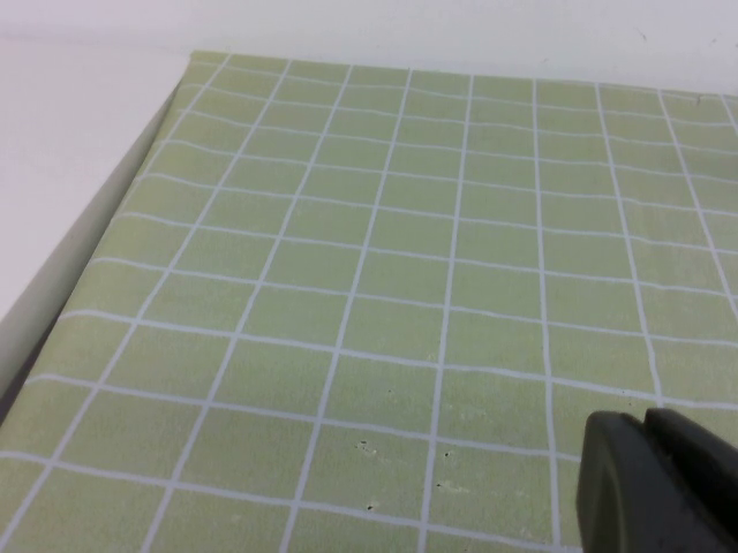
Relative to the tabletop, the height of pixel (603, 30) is 4.0 centimetres.
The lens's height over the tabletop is 25.6 centimetres.
